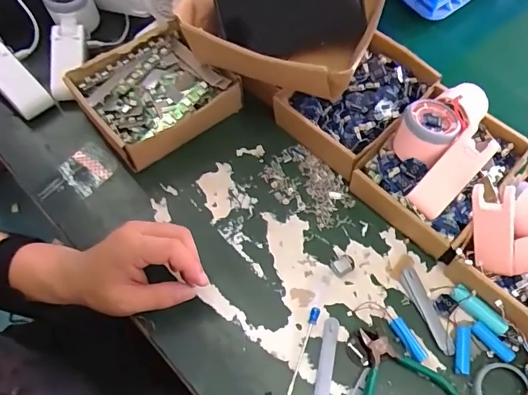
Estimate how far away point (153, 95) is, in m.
0.528
